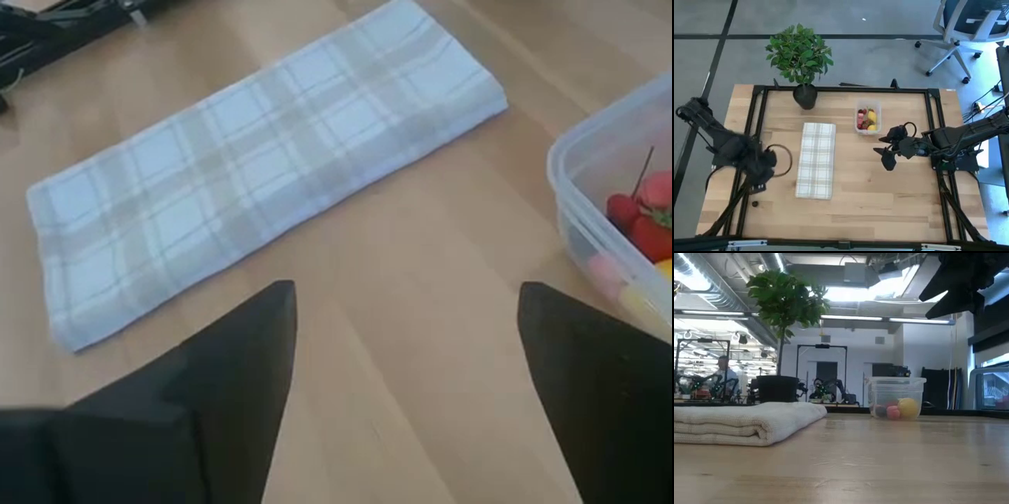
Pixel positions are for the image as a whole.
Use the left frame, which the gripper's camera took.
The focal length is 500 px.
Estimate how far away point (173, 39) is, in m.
0.53
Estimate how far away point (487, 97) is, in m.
0.36
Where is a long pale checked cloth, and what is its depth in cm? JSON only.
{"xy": [263, 157], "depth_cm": 37.9}
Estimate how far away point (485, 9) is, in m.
0.45
